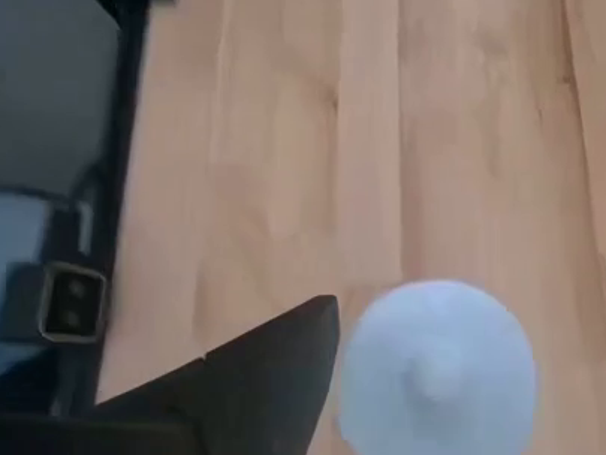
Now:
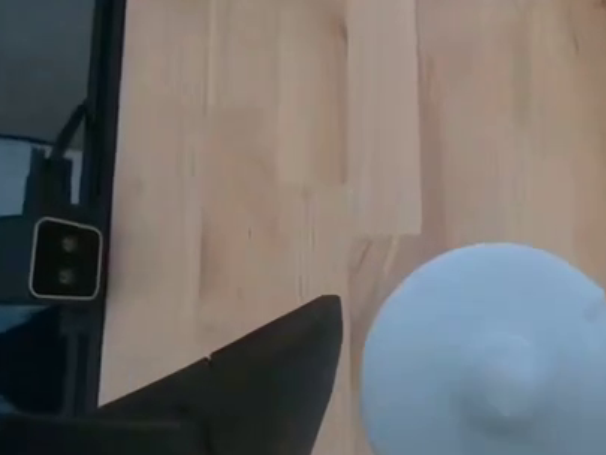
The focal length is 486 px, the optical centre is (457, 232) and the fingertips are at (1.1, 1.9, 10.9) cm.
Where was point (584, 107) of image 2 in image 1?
[548, 168]
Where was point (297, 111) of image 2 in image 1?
[290, 170]
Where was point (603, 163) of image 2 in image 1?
[565, 218]
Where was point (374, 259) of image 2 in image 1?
[357, 305]
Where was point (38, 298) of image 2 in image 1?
[44, 338]
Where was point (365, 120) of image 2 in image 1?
[352, 180]
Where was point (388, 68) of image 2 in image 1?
[373, 134]
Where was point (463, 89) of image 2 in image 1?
[441, 154]
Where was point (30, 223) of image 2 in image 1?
[42, 269]
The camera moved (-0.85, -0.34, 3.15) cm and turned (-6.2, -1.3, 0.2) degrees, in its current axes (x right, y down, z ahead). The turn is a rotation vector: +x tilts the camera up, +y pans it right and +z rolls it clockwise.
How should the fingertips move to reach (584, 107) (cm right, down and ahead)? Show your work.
Match in image 1: (548, 168)
Lens distortion: small
Without the rotation = (548, 168) rotated by (6.2, 1.3, -0.2) degrees = (561, 113)
Disparity in x = 561 - 584 = -23 px
Pixels from centre = 561 - 457 = 104 px
Depth = (focal length * move right - pixels from centre * move ahead) / disparity = (486 * (-0.85) - 104 * 3.15) / (-23) = (-413.1 - 327.6) / (-23) = -740.7 / (-23) = 32.2 cm
Right of the camera = (x - centre x) * depth / focal length = (584 - 457) * 32.2 / 486 = 8.4 cm
Down from the camera = (y - centre y) * depth / focal length = (107 - 232) * 32.2 / 486 = -8.3 cm
From the fingertips = (right, down, depth) - fingertips = (8.4, -8.3, 32.2) - (1.1, 1.9, 10.9) = (7.3, -10.2, 21.3) cm
Between the fingers? no
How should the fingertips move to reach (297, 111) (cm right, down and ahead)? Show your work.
Match in image 1: (290, 170)
Lens distortion: small
Without the rotation = (290, 170) rotated by (6.2, 1.3, -0.2) degrees = (299, 117)
Disparity in y = 117 - 111 = 6 px, too small to triangulate
Depth: about 31.5 cm
Right of the camera = (x - centre x) * depth / focal length = (297 - 457) * 31.5 / 486 = -10.4 cm
Down from the camera = (y - centre y) * depth / focal length = (111 - 232) * 31.5 / 486 = -7.8 cm
From the fingertips = (right, down, depth) - fingertips = (-10.4, -7.8, 31.5) - (1.1, 1.9, 10.9) = (-11.5, -9.7, 20.6) cm
Between the fingers? no
